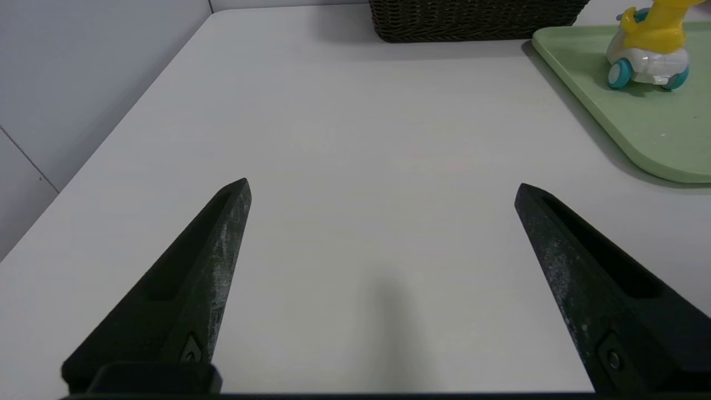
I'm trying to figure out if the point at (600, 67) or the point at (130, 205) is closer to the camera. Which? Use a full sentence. Comparing the point at (600, 67) with the point at (130, 205), the nearer to the camera is the point at (130, 205).
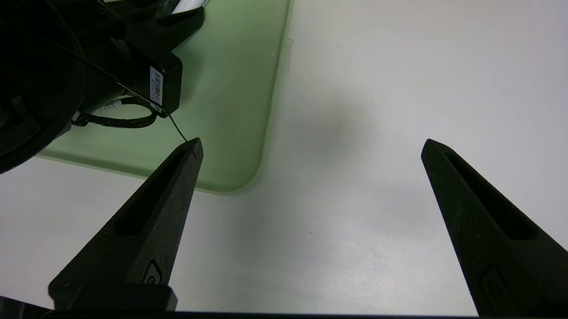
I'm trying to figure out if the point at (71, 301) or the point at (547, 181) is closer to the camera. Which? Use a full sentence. Comparing the point at (71, 301) with the point at (547, 181), the nearer to the camera is the point at (71, 301).
